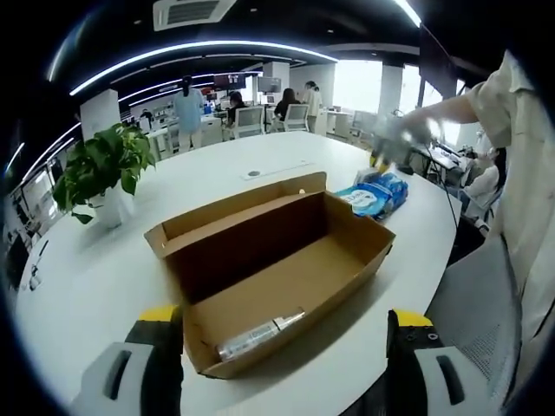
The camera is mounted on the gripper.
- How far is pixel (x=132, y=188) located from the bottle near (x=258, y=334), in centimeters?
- about 43.6cm
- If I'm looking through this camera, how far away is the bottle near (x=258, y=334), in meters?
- about 0.187m
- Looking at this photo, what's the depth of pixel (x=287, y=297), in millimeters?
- about 256mm
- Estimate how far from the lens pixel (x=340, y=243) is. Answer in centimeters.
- about 33.4cm
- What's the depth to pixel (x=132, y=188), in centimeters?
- about 32.7cm
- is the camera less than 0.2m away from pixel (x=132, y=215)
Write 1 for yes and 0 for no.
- 0
